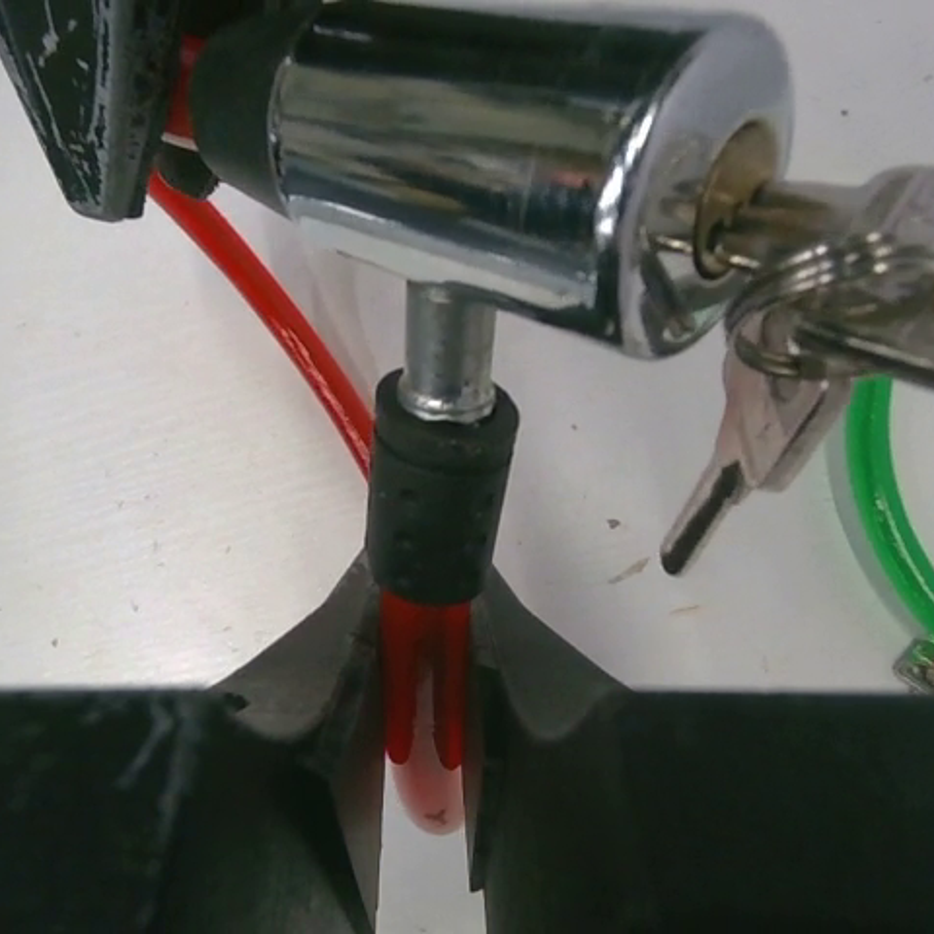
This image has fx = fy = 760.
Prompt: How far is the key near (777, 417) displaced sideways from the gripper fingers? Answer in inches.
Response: 1.2 to the right

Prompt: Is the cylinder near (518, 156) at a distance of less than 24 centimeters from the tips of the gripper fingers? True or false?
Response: True.

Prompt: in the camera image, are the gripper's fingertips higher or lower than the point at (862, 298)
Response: Lower.

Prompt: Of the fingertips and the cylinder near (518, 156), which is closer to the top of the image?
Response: The cylinder near (518, 156).

